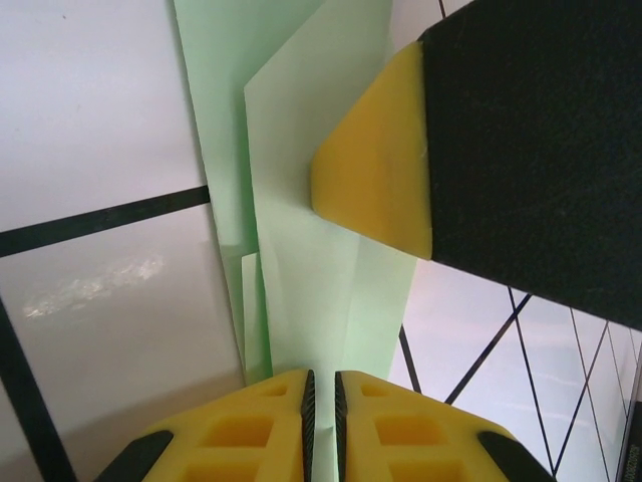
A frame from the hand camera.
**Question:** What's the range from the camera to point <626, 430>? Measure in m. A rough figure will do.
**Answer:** The depth is 0.38 metres.

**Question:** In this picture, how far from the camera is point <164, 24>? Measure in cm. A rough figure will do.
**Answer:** About 9 centimetres from the camera.

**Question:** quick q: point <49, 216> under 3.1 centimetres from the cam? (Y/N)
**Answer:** N

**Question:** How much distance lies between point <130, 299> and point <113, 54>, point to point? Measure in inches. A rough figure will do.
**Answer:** I'd say 2 inches.

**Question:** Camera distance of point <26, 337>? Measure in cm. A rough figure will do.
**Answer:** Maybe 7 centimetres.

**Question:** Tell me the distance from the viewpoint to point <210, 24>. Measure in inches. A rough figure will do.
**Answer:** 4 inches, roughly.

